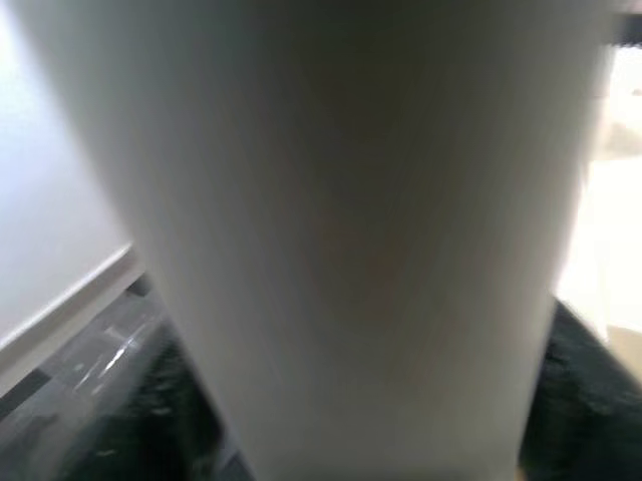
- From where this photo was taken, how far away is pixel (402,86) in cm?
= 4.0
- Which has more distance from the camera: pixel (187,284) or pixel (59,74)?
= pixel (187,284)
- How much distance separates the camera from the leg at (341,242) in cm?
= 5.0
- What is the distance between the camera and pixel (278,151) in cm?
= 4.8
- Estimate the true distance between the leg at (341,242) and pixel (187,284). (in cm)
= 2.8
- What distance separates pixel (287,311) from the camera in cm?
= 5.6
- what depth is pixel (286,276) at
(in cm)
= 5.4
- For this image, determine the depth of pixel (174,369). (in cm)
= 7.0
